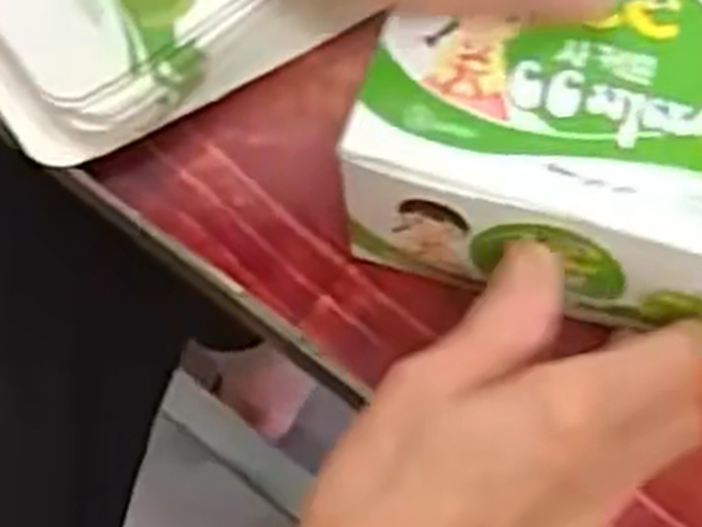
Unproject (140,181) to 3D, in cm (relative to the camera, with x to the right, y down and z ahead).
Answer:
(-8.0, -3.1, 45.1)

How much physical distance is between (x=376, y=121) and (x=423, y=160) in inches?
0.72

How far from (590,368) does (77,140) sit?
0.704 feet

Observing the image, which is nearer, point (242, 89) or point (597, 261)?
point (597, 261)

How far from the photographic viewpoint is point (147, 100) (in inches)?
17.35

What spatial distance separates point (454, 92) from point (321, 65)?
11.4cm

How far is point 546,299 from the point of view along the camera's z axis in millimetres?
345

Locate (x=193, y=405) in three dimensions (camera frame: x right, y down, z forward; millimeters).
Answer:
(-108, 97, 809)

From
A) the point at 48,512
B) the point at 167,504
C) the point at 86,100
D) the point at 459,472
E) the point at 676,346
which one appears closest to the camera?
the point at 459,472

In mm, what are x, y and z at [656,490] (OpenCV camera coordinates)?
(101, 75, 384)

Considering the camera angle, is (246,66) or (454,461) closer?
(454,461)

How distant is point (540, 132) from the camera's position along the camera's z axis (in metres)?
0.359

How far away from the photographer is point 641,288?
1.231 feet

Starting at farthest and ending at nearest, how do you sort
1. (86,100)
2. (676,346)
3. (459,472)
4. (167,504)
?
(167,504)
(86,100)
(676,346)
(459,472)

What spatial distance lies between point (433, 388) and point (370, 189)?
0.268 feet

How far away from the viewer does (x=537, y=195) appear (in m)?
0.356

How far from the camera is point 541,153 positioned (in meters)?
0.357

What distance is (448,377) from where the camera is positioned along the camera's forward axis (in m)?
0.326

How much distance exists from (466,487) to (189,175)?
19.3cm

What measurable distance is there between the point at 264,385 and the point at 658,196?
565 millimetres

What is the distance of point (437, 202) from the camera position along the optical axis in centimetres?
36.8

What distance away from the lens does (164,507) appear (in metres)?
1.032
